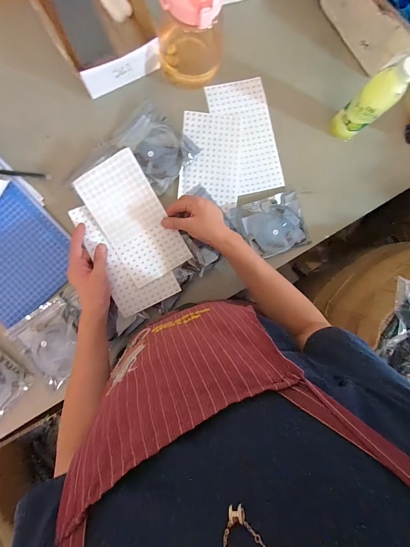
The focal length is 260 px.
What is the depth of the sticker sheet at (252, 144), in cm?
54.6
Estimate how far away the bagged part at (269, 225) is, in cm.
54.4
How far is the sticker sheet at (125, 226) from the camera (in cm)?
49.0
